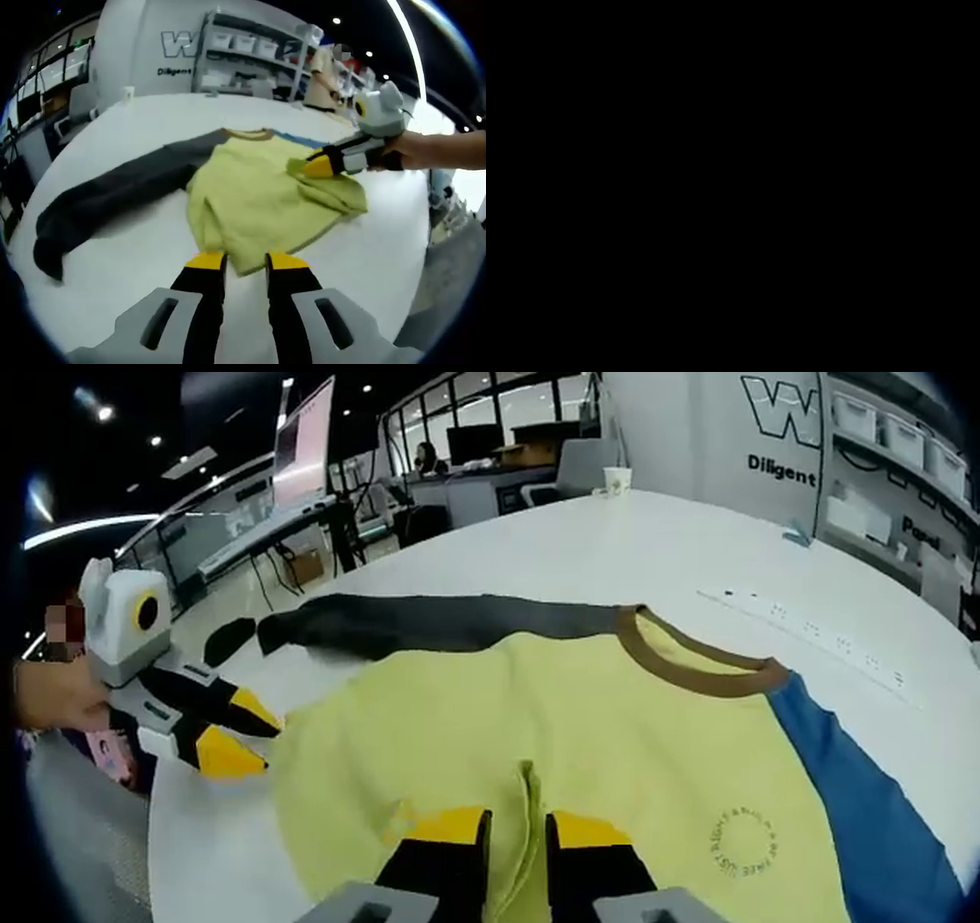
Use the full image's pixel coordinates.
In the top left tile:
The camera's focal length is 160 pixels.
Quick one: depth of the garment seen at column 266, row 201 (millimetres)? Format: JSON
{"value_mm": 190}
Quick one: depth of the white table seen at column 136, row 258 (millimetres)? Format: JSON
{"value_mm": 105}
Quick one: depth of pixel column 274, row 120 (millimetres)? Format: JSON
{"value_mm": 549}
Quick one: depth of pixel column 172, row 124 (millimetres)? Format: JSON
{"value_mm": 362}
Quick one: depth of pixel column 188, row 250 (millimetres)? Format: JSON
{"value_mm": 127}
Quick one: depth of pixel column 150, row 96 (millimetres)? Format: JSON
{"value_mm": 699}
